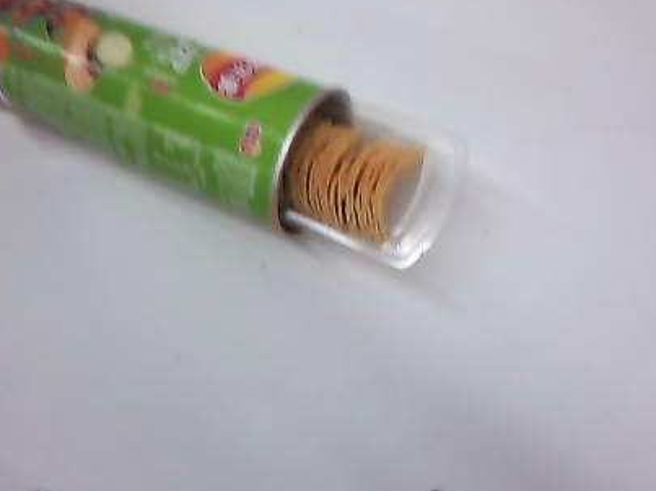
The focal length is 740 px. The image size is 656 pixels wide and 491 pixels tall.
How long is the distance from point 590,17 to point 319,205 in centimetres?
15.8

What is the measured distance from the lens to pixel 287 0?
0.399 m

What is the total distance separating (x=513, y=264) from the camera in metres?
0.331

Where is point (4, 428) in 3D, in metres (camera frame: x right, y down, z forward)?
(-0.169, 0.095, 0.388)

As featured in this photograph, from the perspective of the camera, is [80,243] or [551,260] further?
[80,243]

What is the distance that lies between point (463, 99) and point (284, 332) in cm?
14.1

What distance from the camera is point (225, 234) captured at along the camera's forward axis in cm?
37.8

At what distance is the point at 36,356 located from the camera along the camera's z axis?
393 millimetres

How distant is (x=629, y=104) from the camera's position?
1.087 ft

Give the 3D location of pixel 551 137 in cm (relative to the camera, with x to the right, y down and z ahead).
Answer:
(10.1, -4.9, 33.8)

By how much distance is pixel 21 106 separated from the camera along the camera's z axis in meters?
0.371

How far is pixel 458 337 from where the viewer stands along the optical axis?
331 millimetres

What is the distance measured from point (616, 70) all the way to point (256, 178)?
0.170 metres

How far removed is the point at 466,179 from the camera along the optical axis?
346 millimetres

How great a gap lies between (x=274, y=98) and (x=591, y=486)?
202 millimetres

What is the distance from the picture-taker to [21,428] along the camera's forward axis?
1.262ft

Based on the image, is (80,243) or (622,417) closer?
(622,417)

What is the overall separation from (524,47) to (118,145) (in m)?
0.198

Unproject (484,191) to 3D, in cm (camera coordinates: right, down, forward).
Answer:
(7.2, -2.5, 34.3)

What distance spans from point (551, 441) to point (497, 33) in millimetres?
189

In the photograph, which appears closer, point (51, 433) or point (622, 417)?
point (622, 417)
